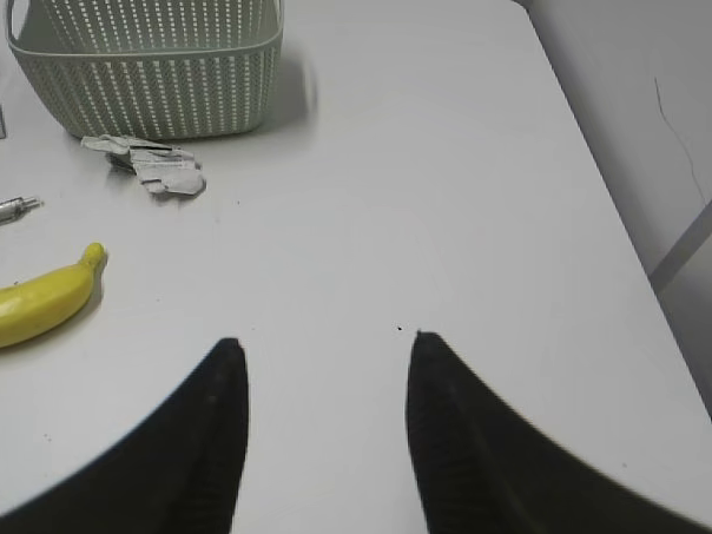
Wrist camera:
[request] A card covers exactly one half of the image, right or left. Which half must it be if the basket at (150, 70) is hidden?
[reply] Left
[request] Which way should the basket at (150, 70) be pushed to move it toward the middle of the photo, left or right?
[reply] Right
